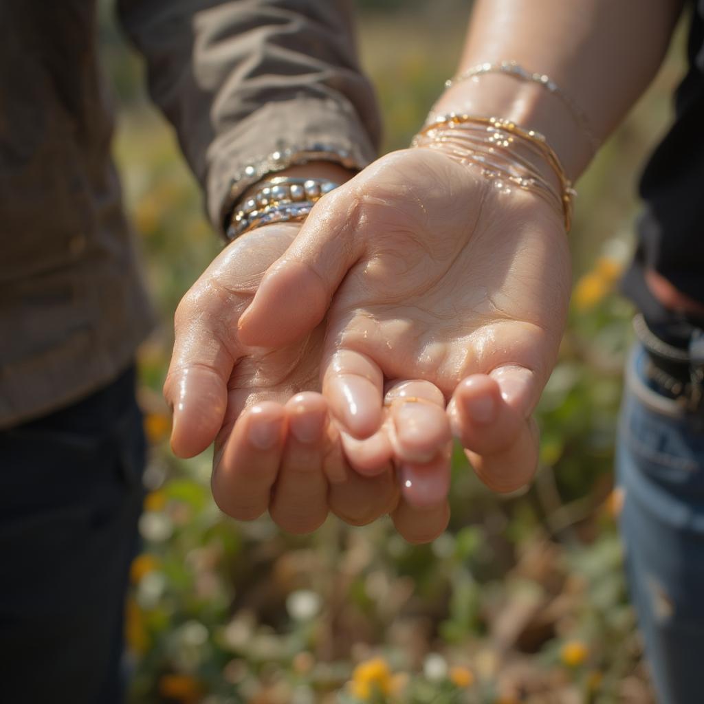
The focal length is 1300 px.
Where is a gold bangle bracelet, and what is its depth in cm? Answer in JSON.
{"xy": [498, 144], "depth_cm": 50.3}
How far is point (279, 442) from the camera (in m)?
0.42
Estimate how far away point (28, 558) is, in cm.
55.4
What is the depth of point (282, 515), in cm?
43.9
